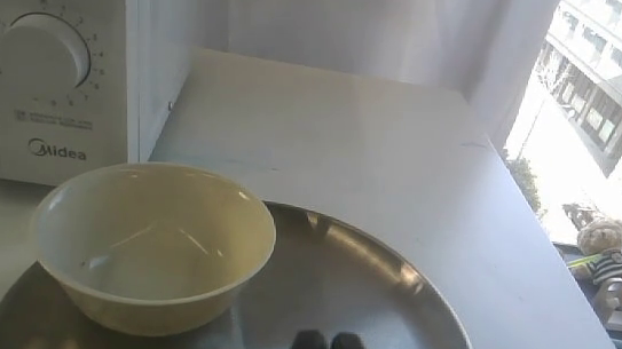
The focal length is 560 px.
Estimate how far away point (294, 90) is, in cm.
66.6
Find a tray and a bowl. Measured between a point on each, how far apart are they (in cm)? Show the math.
Tray: pixel (399, 317), depth ≈ 36.2 cm
Bowl: pixel (151, 243), depth ≈ 37.5 cm
Gap in the image plane ≈ 16.9 cm
Depth gap = 37.5 − 36.2 = 1.3 cm
Straight-line distance = √(gap in the image plane² + depth gap²) = √(16.9² + 1.3²) = 16.9 cm
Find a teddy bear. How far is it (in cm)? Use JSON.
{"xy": [612, 262], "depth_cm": 152.0}
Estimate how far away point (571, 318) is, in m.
0.406
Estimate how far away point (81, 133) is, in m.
0.367
